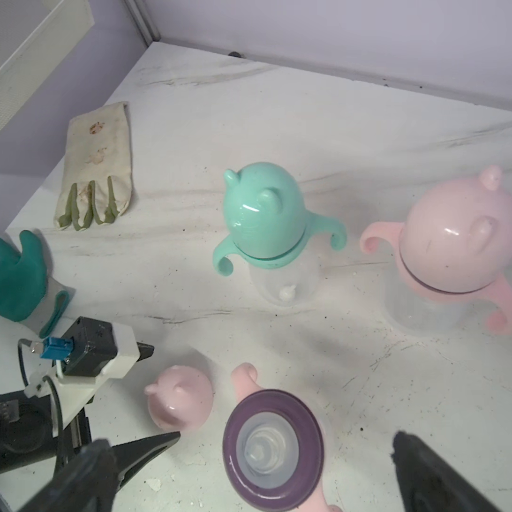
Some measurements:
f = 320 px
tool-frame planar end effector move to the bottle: Right by 1.1 centimeters and down by 9.1 centimeters
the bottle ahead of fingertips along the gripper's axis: 5.9 centimeters
